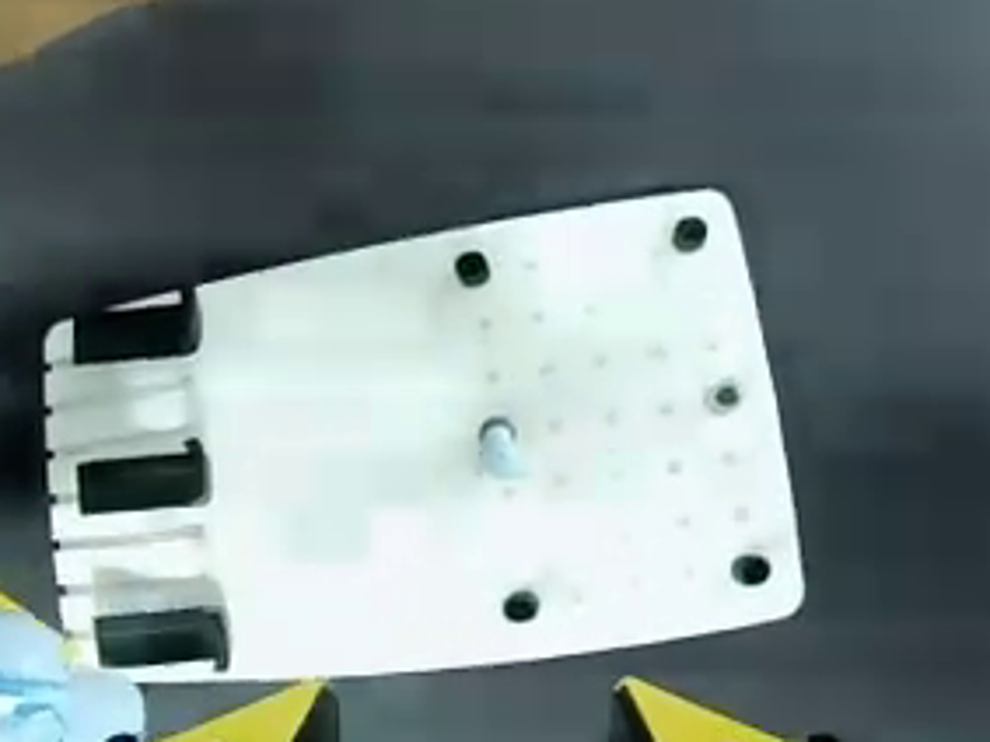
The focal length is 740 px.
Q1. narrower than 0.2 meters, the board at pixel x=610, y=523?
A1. Yes.

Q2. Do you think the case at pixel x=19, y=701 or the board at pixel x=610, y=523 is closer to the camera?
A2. The case.

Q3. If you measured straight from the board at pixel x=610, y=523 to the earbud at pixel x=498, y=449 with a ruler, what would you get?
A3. 1.8 inches.

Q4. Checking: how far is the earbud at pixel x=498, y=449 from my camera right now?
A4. 10.0 inches.

